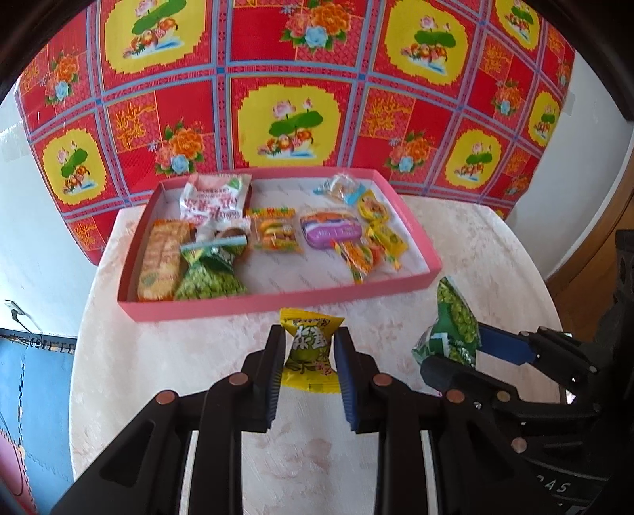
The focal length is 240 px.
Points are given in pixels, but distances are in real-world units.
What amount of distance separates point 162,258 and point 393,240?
217 millimetres

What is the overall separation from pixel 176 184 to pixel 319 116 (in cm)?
18.2

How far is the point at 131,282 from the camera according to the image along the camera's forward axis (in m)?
0.166

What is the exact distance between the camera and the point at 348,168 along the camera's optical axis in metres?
0.287

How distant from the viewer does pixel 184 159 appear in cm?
23.6

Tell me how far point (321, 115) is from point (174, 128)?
16.4 cm

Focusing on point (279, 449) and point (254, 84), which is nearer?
point (279, 449)

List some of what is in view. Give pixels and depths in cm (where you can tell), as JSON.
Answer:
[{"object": "pink tray", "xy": [277, 305]}, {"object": "yellow candy packet", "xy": [310, 349], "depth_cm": 10.9}]

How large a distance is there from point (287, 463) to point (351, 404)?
0.320ft

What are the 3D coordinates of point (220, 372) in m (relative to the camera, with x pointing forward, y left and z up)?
(0.154, 0.062, -0.073)

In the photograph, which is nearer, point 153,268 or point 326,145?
point 153,268

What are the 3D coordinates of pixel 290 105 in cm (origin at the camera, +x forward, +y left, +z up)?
(21.5, 1.7, 17.4)

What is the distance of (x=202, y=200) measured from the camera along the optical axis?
222 millimetres

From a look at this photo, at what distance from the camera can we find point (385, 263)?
0.212m

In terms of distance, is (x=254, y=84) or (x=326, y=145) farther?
(x=326, y=145)

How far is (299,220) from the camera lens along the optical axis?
240mm

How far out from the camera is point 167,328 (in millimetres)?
167

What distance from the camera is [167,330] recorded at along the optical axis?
16.7 cm
